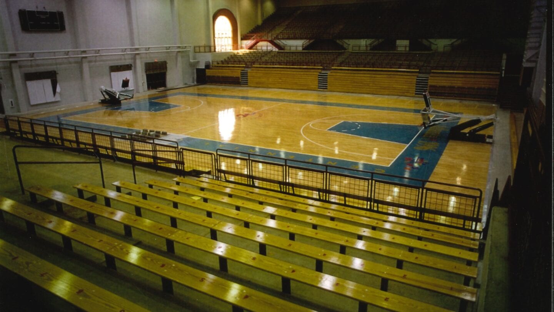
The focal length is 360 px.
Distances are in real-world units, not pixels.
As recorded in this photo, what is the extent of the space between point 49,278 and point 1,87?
20479mm

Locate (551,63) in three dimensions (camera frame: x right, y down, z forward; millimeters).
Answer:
(1181, -396, 1565)

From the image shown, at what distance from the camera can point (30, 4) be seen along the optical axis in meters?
19.9

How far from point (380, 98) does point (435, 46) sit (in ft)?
37.0

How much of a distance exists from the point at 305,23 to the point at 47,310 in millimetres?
36130

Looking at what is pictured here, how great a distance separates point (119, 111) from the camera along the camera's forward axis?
66.8ft

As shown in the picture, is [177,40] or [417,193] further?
[177,40]

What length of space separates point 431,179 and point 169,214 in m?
7.62

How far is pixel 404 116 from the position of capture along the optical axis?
60.0 ft

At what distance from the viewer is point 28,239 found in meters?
4.71

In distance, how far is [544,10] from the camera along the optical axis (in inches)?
578

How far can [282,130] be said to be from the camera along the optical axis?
51.1 feet

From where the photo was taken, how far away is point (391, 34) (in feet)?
102

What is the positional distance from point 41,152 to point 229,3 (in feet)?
90.8

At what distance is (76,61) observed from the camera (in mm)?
22641

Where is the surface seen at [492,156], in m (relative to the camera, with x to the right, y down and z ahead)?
(7.04, 0.01, 11.91)

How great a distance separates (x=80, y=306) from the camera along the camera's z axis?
3.03m

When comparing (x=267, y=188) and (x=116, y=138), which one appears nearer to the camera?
(x=267, y=188)

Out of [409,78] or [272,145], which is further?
[409,78]

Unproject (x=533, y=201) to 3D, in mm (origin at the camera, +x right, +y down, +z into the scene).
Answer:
(2035, 359, 2891)

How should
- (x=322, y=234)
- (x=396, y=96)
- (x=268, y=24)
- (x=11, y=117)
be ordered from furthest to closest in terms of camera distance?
(x=268, y=24), (x=396, y=96), (x=11, y=117), (x=322, y=234)

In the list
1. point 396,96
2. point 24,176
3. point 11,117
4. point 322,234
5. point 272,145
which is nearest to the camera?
point 322,234

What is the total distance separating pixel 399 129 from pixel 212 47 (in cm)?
2235
